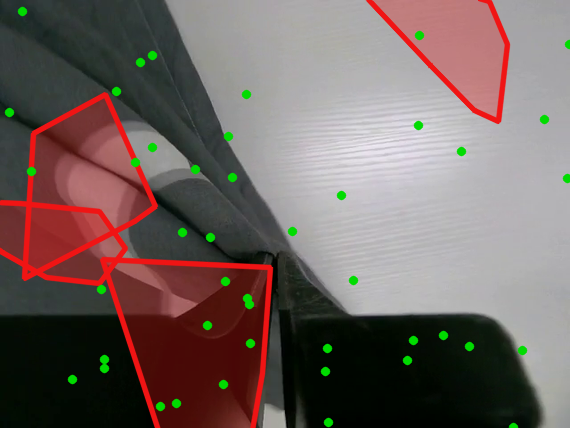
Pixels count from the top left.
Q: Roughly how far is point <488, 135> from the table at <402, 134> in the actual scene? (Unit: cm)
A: 6.5 cm.
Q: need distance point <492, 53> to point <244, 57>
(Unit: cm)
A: 18.1 cm.
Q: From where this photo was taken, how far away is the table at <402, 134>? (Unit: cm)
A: 25.3 cm.
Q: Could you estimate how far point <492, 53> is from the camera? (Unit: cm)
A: 25.2 cm.
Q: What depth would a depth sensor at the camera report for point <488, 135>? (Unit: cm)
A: 25.6 cm.
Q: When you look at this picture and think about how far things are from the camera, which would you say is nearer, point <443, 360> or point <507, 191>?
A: Point <443, 360>.
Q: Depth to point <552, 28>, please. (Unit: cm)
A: 25.5 cm.
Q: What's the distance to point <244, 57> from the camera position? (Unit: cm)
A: 24.5 cm.
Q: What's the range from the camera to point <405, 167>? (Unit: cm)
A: 25.4 cm.
